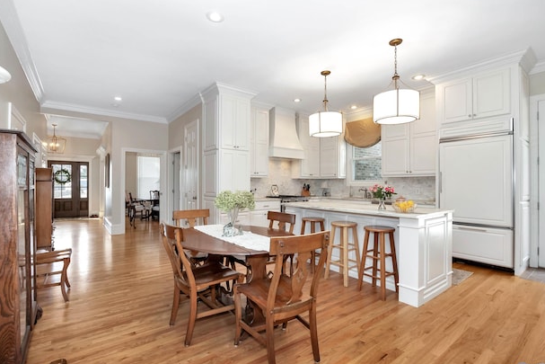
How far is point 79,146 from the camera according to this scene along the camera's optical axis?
30.0 ft

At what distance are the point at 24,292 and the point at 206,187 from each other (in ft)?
10.8

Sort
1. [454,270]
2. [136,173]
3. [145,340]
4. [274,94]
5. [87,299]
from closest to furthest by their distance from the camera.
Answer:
[145,340], [87,299], [454,270], [274,94], [136,173]

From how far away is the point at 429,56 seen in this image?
3.62 metres

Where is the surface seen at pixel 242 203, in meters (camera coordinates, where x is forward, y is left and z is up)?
(2.50, 0.27, -0.19)

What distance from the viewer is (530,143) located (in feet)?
13.2

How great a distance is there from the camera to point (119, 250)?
16.1ft

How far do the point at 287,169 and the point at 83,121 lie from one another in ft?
17.8

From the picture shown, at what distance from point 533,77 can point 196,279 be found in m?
5.16

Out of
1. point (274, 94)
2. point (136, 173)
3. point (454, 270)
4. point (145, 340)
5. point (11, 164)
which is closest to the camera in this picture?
point (11, 164)

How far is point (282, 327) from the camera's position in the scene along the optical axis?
230cm

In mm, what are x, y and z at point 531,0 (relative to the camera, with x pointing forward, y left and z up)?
(2571, -2333, 1632)

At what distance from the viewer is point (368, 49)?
3.41 metres

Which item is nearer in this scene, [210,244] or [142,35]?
[210,244]

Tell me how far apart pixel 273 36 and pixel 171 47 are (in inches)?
48.5

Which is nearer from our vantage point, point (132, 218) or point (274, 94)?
point (274, 94)

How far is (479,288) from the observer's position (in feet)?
10.6

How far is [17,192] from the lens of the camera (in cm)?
149

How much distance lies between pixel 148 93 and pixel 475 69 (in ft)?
16.9

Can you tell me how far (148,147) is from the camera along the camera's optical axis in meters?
6.68

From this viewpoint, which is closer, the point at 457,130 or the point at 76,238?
the point at 457,130

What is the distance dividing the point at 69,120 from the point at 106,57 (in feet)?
14.9

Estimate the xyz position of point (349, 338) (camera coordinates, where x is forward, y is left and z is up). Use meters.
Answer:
(2.19, -0.60, -1.22)
